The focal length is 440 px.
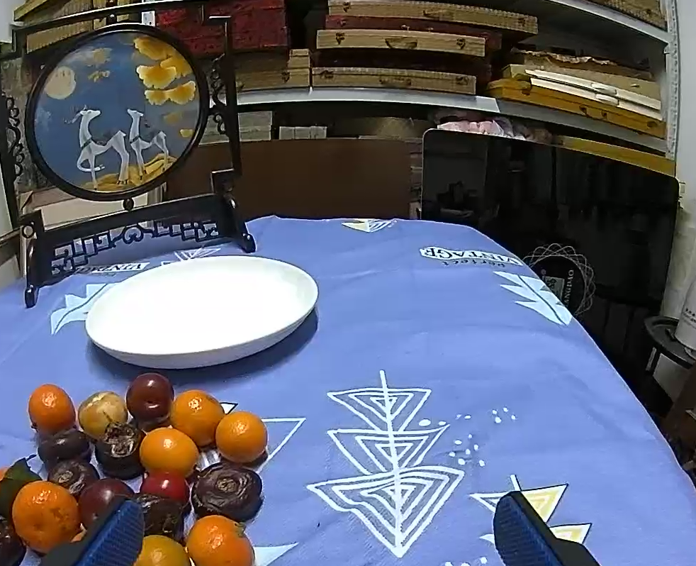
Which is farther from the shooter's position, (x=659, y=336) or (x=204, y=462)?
(x=659, y=336)

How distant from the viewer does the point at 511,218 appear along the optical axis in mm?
1353

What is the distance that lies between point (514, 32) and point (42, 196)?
1.86 metres

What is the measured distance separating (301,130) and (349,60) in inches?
11.77

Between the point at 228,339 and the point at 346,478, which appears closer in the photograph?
the point at 346,478

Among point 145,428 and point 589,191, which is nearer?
point 145,428

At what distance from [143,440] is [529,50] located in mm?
1762

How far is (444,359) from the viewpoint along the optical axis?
1.324ft

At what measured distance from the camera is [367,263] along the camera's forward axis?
653mm

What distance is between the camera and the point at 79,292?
0.57m

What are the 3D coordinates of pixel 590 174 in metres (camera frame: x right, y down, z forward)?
(0.813, -0.404, 1.294)

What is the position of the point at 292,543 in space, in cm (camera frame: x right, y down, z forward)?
(-3.1, 14.6, 21.4)

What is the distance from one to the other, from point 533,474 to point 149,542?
24.9 centimetres

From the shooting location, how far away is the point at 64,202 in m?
1.38

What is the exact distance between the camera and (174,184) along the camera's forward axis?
4.656ft

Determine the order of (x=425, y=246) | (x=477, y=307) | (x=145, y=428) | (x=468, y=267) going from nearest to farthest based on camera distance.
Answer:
(x=145, y=428), (x=477, y=307), (x=468, y=267), (x=425, y=246)

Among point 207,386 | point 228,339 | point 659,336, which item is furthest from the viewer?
point 659,336

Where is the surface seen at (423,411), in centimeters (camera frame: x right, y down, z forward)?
(6.1, 10.1, 33.3)

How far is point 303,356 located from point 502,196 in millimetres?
1129

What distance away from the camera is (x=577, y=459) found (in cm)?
27.2

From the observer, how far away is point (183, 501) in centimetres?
22.3

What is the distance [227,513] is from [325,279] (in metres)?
0.41

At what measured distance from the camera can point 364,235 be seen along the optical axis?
0.79m
